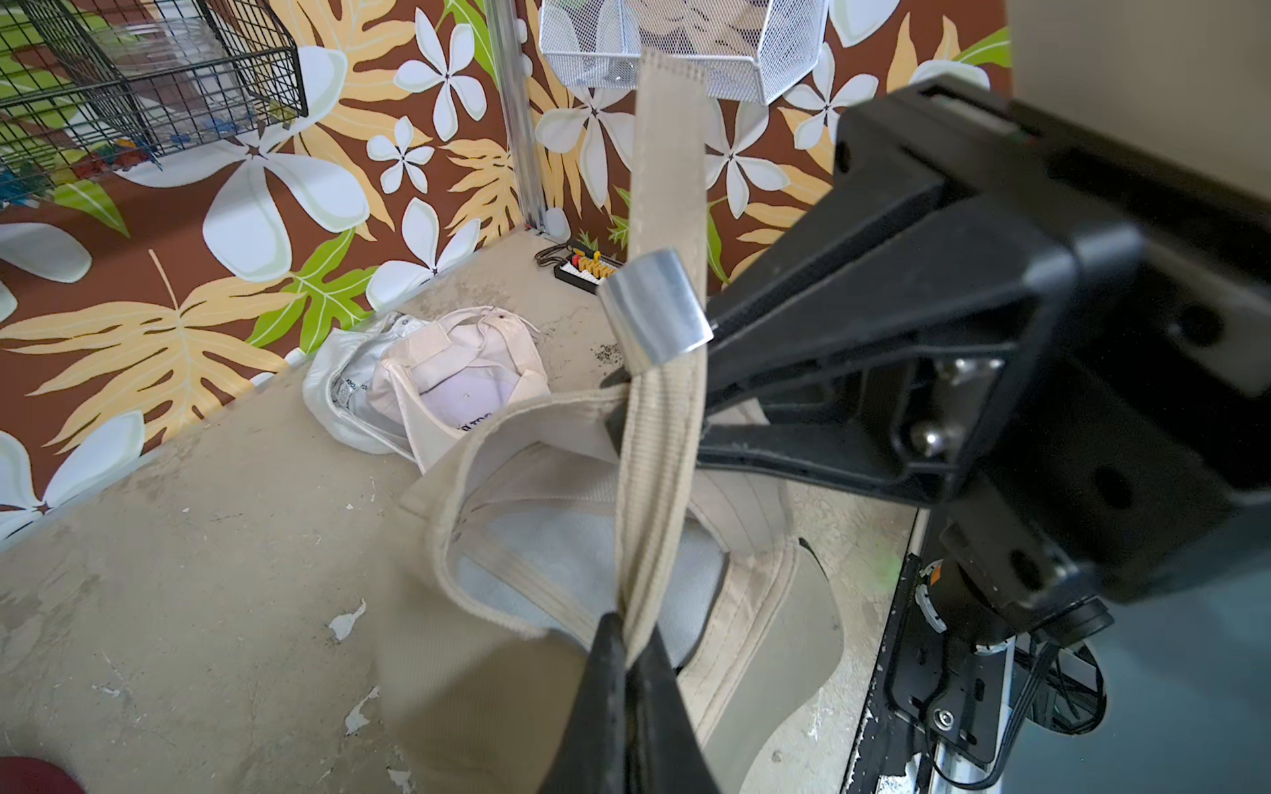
| the metal buckle aperture needed | 1.8 centimetres |
| dist the metal buckle @ (656, 309) to the strap @ (660, 446) | 2.5 centimetres |
| the metal buckle z-depth | 8.8 centimetres |
| the strap camera depth | 8.7 centimetres |
